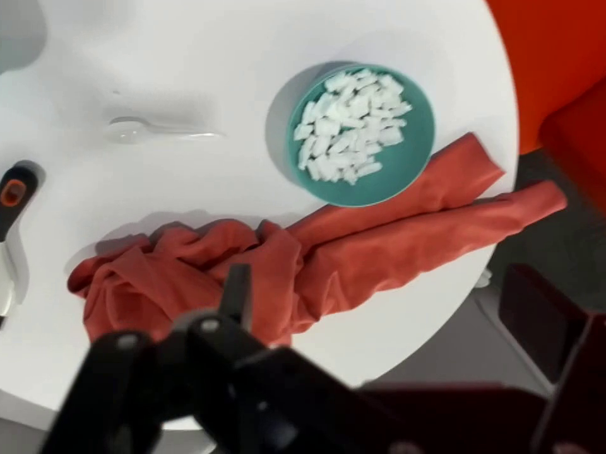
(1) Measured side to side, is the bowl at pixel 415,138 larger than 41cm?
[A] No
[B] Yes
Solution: [A]
